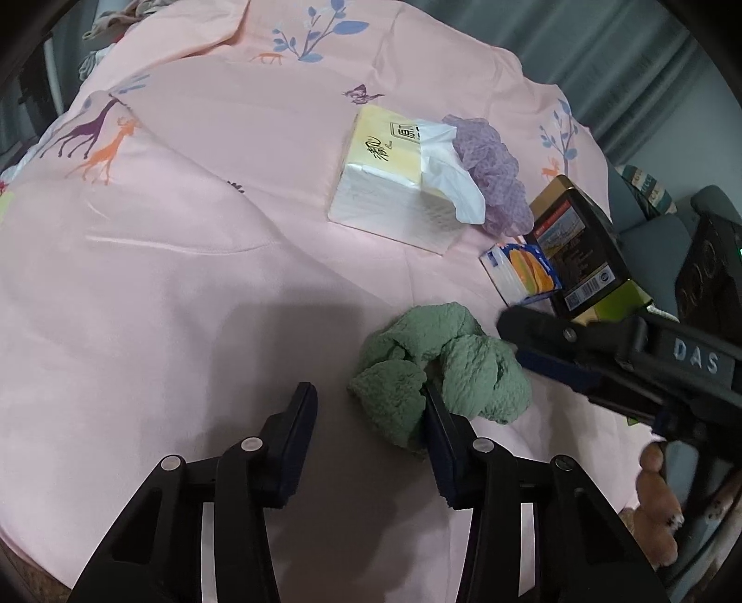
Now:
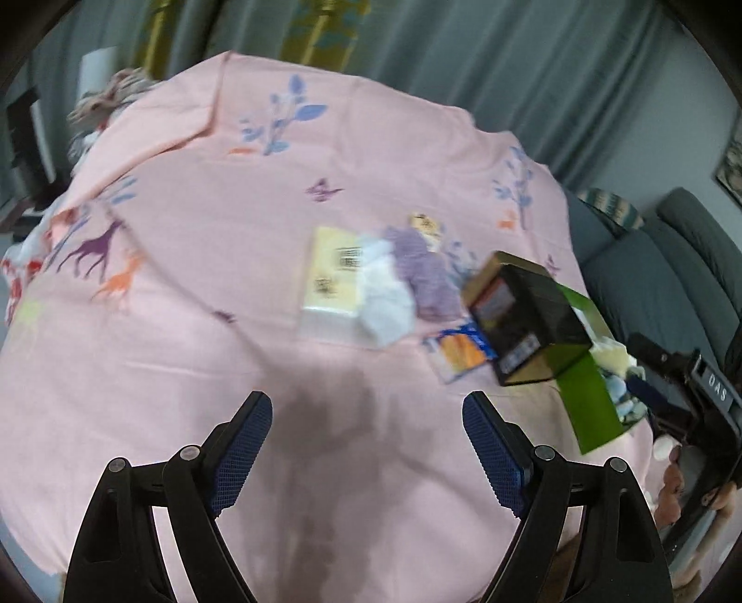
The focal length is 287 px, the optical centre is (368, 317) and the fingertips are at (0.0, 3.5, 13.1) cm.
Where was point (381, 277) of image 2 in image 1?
[444, 159]
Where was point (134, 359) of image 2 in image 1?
[100, 233]
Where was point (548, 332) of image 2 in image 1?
[624, 267]
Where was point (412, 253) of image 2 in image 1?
[481, 140]
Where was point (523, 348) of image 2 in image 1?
[595, 280]
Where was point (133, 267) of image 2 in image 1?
[124, 133]
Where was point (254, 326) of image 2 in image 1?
[269, 199]
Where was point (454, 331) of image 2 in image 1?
[521, 248]
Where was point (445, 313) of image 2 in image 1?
[514, 221]
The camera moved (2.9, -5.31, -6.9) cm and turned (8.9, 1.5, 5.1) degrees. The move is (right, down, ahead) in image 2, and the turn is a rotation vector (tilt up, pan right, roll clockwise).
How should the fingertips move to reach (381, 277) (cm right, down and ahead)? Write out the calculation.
Same point in image 1: (444, 159)
Lens distortion: too large to triangulate
Depth ≈ 27.3 cm
Right of the camera = (x - centre x) · depth / focal length = (381 - 368) · 27.3 / 287 = 1.2 cm
Down from the camera = (y - centre y) · depth / focal length = (277 - 317) · 27.3 / 287 = -3.8 cm
Offset = (right, down, depth) - fingertips = (1.2, -3.8, 27.3) - (0.0, 3.5, 13.1) = (1.2, -7.3, 14.2) cm
Between the fingers? no
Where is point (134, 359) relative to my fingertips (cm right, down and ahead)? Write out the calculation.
Same point in image 1: (100, 233)
Lens distortion: too large to triangulate
Depth ≈ 17.7 cm
Right of the camera ≈ -19.4 cm
Down from the camera ≈ 3.4 cm
Offset = (right, down, depth) - fingertips = (-19.4, 3.4, 17.7) - (0.0, 3.5, 13.1) = (-19.4, -0.1, 4.6) cm
Between the fingers? no
